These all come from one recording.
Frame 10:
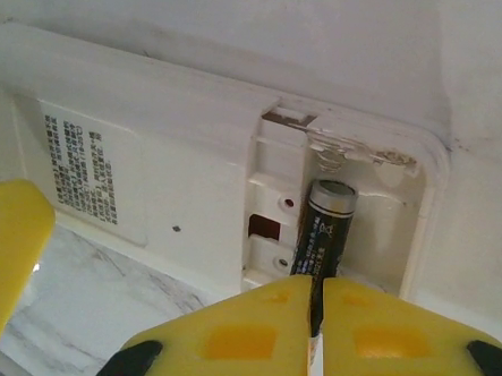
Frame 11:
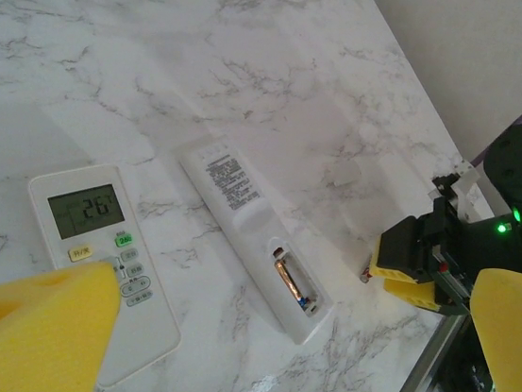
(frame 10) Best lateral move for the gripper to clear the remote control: right.
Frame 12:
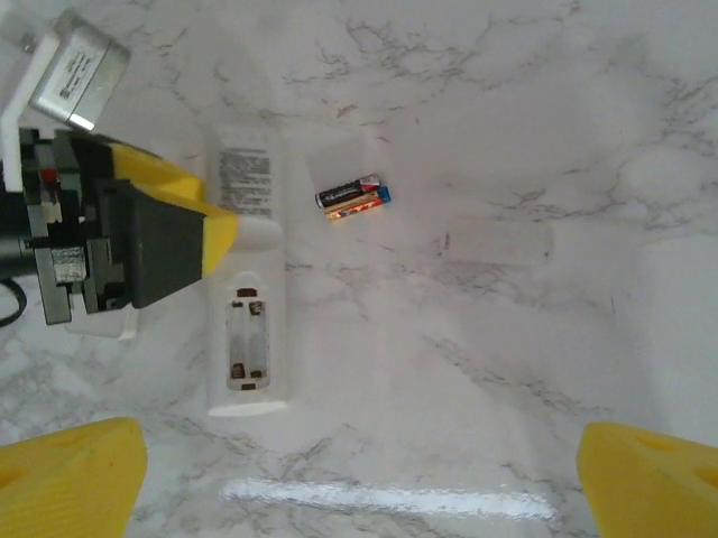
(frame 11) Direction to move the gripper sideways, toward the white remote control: left.
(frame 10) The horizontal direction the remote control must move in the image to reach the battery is right.
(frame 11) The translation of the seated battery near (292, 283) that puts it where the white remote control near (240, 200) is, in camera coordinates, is 4.2 centimeters left, 6.8 centimeters up and 0.0 centimeters forward.
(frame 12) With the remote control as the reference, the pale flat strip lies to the right in the picture.
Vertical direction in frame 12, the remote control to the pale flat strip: up.
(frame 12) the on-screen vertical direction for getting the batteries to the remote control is down
